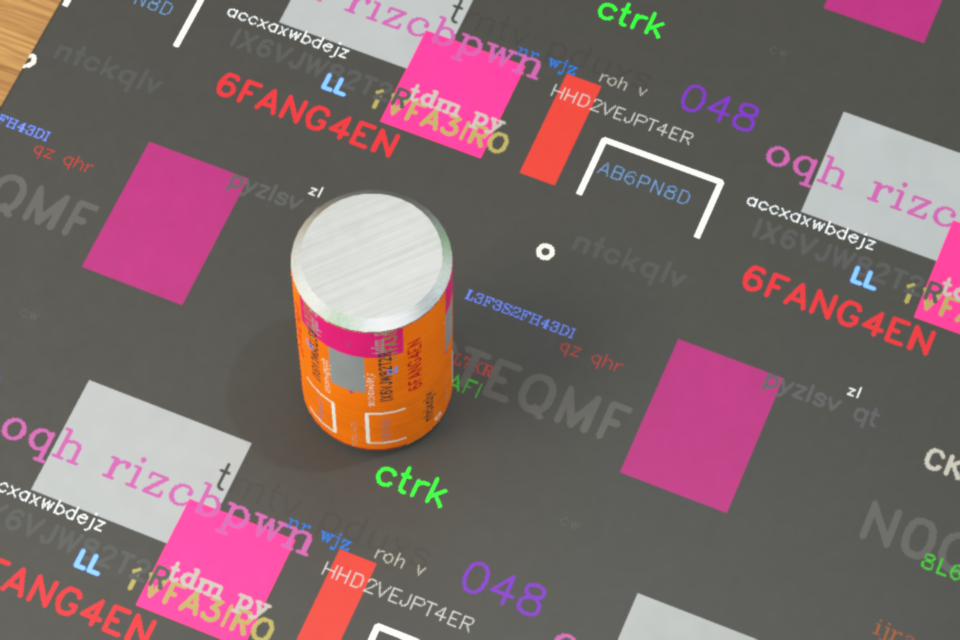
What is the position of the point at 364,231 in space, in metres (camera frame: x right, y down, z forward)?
(-0.047, -0.036, 1.310)

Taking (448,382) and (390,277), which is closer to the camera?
(390,277)

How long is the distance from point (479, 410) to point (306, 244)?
142 mm

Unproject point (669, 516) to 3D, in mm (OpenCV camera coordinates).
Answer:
(82, 85, 1386)

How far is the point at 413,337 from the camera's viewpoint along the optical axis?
1308 mm

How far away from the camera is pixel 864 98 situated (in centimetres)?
148.3

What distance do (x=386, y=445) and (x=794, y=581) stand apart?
0.609 feet

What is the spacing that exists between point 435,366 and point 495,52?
20.5 cm

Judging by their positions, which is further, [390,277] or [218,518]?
[218,518]

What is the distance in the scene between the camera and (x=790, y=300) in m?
1.434

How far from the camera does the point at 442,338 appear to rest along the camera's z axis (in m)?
1.336

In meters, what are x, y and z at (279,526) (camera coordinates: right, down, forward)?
(-0.087, 0.089, 1.382)

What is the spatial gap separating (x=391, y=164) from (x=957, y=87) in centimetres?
26.6

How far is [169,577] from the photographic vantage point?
1371 millimetres

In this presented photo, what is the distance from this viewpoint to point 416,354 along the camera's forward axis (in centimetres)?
132.3

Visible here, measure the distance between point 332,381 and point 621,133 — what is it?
0.213m

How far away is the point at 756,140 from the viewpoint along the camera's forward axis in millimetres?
1472

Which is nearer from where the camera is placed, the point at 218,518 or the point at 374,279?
the point at 374,279

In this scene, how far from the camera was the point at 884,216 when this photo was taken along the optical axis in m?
1.454

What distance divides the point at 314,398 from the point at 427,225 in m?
0.110

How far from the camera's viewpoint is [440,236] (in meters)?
1.310
